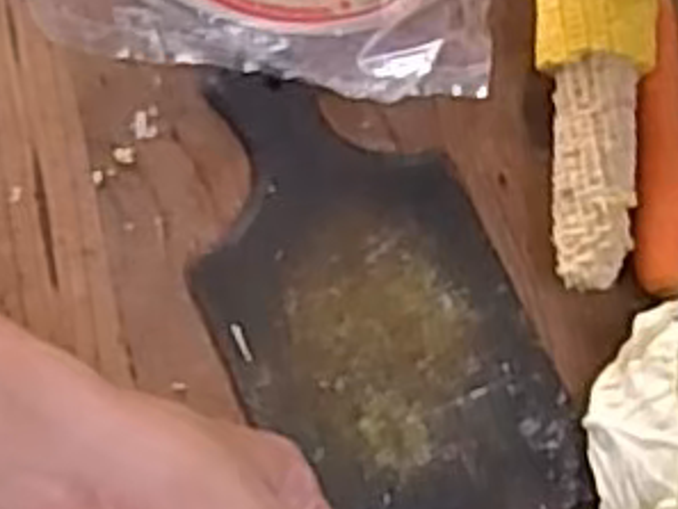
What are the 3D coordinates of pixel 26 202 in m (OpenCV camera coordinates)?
(-0.152, -0.026, 0.649)

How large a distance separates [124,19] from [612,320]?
0.28m

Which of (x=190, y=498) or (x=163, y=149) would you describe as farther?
(x=163, y=149)

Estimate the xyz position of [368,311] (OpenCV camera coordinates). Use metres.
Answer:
(0.014, 0.028, 0.642)

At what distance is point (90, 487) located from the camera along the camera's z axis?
38.0 cm

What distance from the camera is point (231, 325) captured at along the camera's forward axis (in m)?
0.64

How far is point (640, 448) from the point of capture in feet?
1.95

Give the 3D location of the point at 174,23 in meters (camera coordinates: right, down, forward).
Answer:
(-0.082, -0.116, 0.664)

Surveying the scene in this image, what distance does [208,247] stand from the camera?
25.62 inches

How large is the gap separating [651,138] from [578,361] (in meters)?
0.12

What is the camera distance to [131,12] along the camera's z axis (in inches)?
25.97

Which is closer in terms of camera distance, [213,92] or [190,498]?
[190,498]

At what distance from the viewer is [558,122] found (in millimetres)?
646

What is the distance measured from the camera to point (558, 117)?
0.65 meters

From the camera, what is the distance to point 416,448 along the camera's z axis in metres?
0.63

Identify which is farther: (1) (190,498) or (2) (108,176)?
(2) (108,176)

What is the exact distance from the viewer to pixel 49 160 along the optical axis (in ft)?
2.13

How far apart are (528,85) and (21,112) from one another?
257mm

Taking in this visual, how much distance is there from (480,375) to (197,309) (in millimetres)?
141

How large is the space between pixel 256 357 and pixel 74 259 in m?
0.10

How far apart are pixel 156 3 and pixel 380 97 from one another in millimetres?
123
